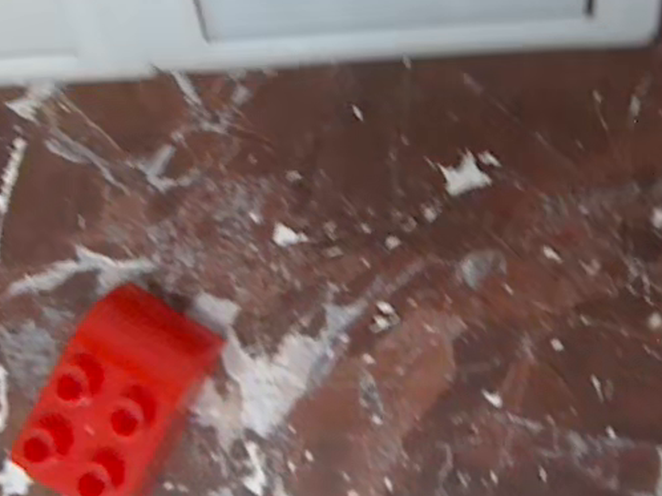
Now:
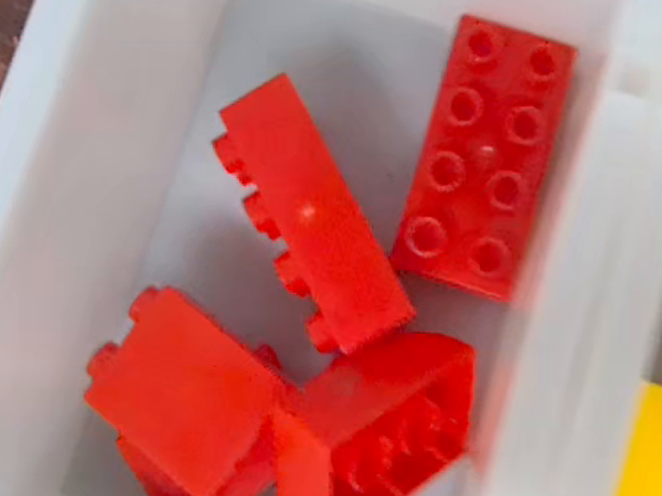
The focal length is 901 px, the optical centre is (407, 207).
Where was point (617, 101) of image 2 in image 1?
out of view
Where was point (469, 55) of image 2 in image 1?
out of view
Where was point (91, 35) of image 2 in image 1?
out of view
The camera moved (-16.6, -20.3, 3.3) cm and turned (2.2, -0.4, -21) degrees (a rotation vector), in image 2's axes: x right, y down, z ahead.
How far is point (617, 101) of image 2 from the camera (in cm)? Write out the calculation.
In image 1: out of view, so can't triangulate
Estimated depth ≈ 16.9 cm
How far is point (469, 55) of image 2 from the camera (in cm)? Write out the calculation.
In image 1: out of view, so can't triangulate
Estimated depth ≈ 22.7 cm
